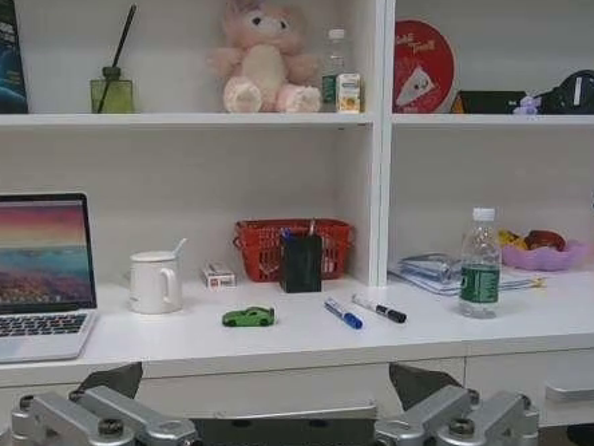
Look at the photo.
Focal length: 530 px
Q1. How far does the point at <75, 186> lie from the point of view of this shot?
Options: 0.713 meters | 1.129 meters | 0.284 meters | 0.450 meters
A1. 1.129 meters

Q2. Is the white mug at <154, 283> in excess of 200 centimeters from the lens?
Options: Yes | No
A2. No

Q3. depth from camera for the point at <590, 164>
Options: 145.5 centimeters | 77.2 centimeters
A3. 145.5 centimeters

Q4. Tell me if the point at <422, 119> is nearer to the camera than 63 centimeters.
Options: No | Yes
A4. No

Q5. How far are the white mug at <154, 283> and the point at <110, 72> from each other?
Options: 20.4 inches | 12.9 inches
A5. 20.4 inches

